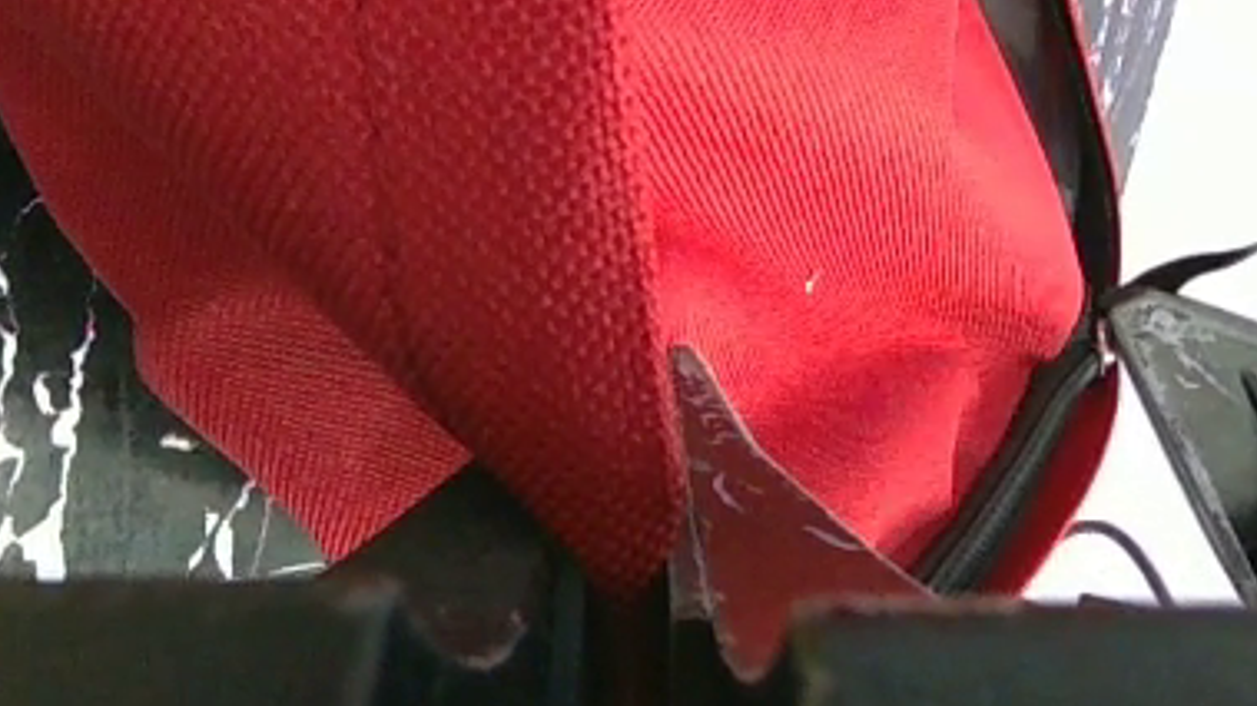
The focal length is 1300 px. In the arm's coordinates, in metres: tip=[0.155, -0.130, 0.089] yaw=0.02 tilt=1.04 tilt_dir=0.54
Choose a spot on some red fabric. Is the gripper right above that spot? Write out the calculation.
Red fabric: at (578, 372)
Spot straight below the gripper: (166, 182)
Error right in the picture ≈ -0.041 m (as if seen from straight overhead; perspective puts the point's pixel right of the landing spot)
Error up in the picture ≈ 0.028 m (as if seen from straight overhead; perspective puts the point's pixel below the landing spot)
Picture right, in the arm's axes = (cos(yaw), sin(yaw)) = (cos(0.02), sin(0.02)) = (1.000, 0.020)
Picture up, in the arm's axes = (-sin(yaw), cos(yaw)) = (-0.020, 1.000)
Move = error right · picture right + error up · picture up = -0.041 · (1.000, 0.020) + 0.028 · (-0.020, 1.000) = (-0.042, 0.027) m
Goal = tip + move = (0.155, -0.130) + (-0.042, 0.027) = (0.113, -0.103) m
Length of the move = √((-0.042)² + 0.027²) = 0.050 m
Lined up (within 0.02 m)? 0.050 ≥ 0.02, so no
